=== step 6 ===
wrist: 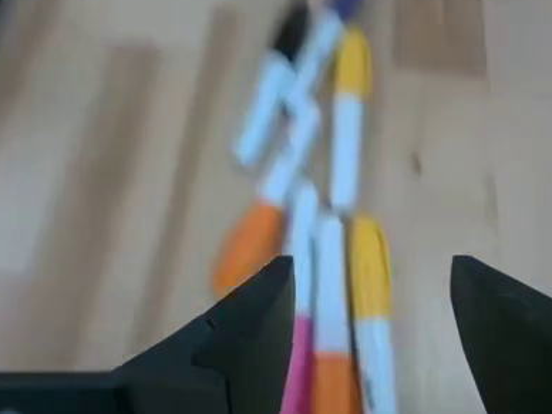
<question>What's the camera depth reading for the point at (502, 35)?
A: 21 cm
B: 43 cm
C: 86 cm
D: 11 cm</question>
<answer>A</answer>
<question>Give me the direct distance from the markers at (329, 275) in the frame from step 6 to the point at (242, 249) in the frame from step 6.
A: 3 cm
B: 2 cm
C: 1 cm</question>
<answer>A</answer>
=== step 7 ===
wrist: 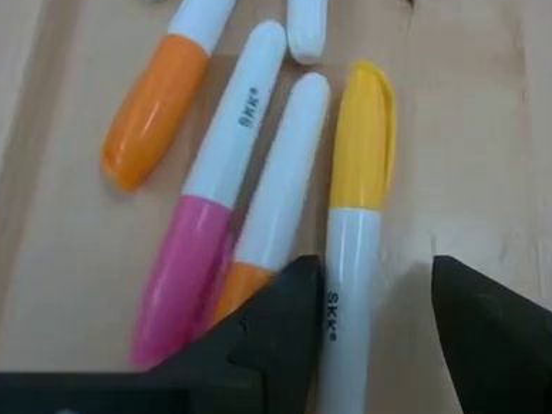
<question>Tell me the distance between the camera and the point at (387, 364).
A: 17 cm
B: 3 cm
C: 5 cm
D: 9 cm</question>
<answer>D</answer>
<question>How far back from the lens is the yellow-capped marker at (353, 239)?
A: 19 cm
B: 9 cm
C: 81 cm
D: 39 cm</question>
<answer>B</answer>
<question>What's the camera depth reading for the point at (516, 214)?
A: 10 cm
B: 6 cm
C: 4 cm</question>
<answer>A</answer>
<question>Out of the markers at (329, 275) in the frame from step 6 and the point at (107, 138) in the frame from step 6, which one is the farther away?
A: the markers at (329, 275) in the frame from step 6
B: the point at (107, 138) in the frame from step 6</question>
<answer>B</answer>
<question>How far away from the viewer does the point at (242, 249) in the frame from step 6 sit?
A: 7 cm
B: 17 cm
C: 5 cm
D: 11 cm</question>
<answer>B</answer>
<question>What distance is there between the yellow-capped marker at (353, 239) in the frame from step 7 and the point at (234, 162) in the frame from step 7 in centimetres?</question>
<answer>3 cm</answer>
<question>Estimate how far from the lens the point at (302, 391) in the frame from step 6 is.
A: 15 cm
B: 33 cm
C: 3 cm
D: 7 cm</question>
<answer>A</answer>
